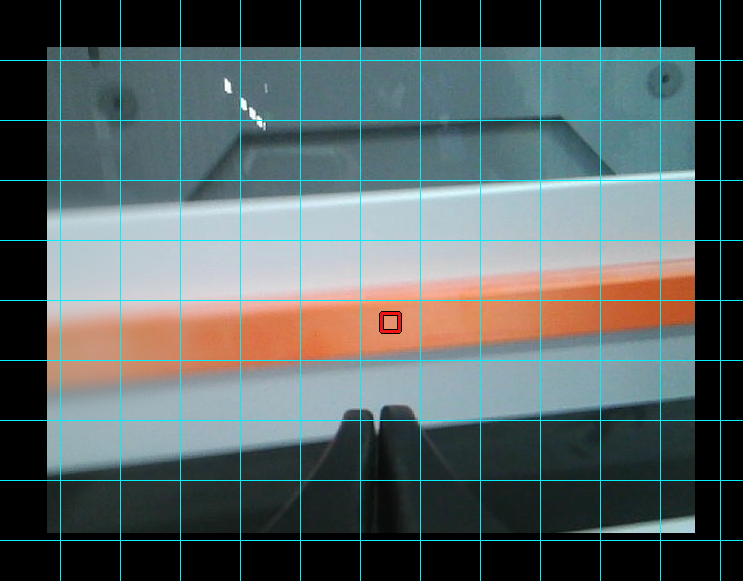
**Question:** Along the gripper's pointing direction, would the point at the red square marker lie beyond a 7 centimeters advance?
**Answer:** Yes

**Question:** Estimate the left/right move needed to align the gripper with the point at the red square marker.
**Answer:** For the point at the red square marker: 0.7 centimeters to the right.

